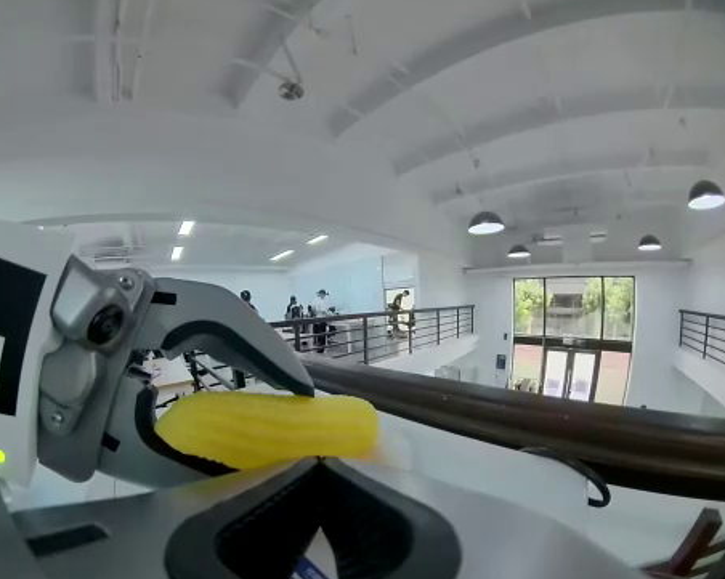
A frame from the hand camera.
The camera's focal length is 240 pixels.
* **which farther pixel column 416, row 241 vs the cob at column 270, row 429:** pixel column 416, row 241
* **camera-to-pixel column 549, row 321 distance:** 6.0 m
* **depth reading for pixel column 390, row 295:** 5.3 m
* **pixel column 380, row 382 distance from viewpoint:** 0.4 m
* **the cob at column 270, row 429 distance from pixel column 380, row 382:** 0.3 m
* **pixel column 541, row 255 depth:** 5.9 m
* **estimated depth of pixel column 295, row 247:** 5.6 m
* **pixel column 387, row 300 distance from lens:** 5.4 m
